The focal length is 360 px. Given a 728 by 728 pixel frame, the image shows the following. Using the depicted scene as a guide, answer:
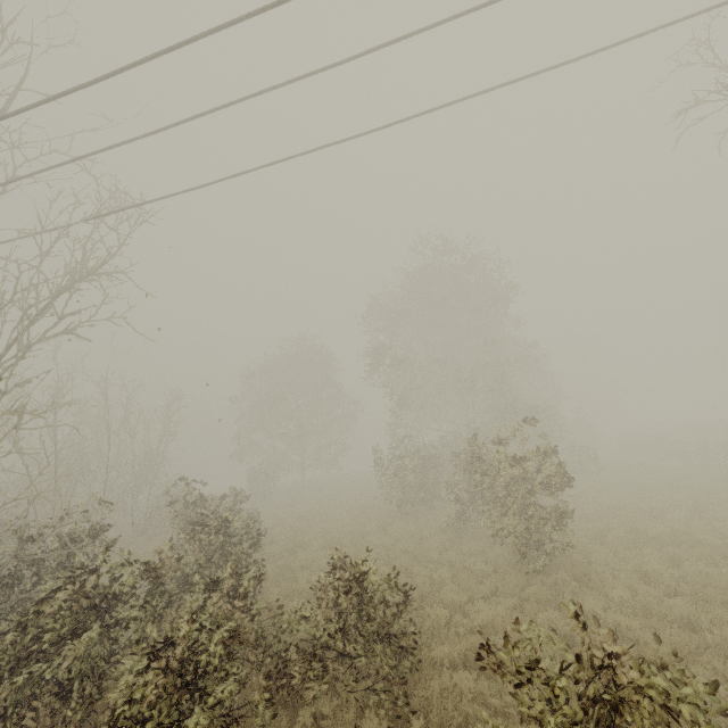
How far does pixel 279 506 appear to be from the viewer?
1048 inches

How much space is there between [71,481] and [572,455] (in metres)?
28.4

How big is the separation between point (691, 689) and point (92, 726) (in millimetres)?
8744

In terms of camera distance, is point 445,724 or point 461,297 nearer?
point 445,724

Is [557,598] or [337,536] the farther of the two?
[337,536]

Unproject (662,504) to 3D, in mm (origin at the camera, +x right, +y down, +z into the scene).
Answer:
(12055, 5671, 14695)

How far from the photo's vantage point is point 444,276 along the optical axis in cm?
2392

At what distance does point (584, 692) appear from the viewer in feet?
10.3

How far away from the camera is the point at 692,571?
28.9 feet

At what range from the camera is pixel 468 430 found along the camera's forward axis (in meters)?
26.8

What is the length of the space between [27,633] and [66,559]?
228 cm

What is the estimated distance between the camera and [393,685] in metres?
5.43

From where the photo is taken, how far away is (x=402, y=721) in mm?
5609

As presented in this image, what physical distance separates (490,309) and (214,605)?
79.5ft

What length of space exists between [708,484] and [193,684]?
21.7 meters

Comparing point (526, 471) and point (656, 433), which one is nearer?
point (526, 471)

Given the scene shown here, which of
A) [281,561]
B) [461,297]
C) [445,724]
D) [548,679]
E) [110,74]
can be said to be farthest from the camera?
[461,297]

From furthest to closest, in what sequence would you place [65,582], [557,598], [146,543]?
1. [146,543]
2. [557,598]
3. [65,582]

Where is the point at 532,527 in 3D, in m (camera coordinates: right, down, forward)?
(4.37, 4.22, 9.41)

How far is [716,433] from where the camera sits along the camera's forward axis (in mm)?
30391

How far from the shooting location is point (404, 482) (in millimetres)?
19578
